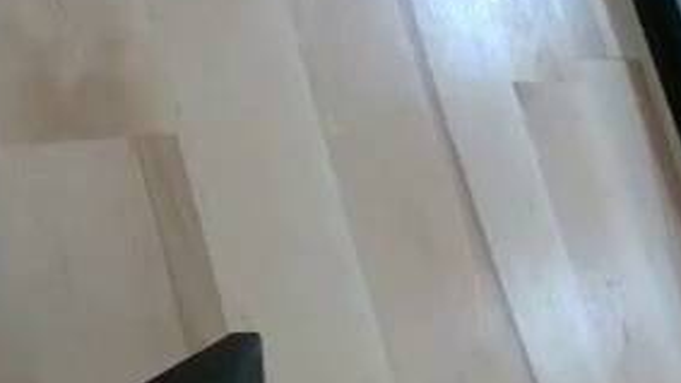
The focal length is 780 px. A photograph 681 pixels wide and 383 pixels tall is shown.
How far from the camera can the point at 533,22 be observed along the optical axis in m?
0.302

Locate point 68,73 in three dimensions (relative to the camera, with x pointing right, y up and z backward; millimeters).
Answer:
(-64, 28, -198)

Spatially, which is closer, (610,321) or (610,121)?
(610,321)

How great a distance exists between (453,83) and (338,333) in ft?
0.332

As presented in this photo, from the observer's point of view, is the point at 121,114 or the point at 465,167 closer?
the point at 121,114

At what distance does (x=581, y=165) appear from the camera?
0.955 feet

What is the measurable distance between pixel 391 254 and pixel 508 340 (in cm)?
5.0

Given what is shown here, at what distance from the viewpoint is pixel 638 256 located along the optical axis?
0.292m

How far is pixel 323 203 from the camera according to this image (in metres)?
0.224

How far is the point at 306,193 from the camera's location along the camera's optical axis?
0.730 feet

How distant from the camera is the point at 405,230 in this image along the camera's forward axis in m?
0.237

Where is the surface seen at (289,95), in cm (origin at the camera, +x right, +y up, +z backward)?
(-1.4, 2.7, -23.0)

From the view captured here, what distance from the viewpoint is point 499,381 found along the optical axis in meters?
0.236

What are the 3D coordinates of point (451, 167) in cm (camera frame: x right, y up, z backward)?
(3.6, 0.8, -25.5)

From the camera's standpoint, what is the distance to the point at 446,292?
0.237m

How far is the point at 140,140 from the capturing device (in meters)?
0.202

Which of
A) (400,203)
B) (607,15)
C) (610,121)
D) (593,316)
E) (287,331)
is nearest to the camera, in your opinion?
(287,331)

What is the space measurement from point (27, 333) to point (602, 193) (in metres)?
0.206

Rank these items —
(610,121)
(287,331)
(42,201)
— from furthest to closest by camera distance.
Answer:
(610,121), (287,331), (42,201)

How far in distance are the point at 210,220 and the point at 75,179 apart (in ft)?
0.109

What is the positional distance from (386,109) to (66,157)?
9.8 cm

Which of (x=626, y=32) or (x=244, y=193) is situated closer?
(x=244, y=193)
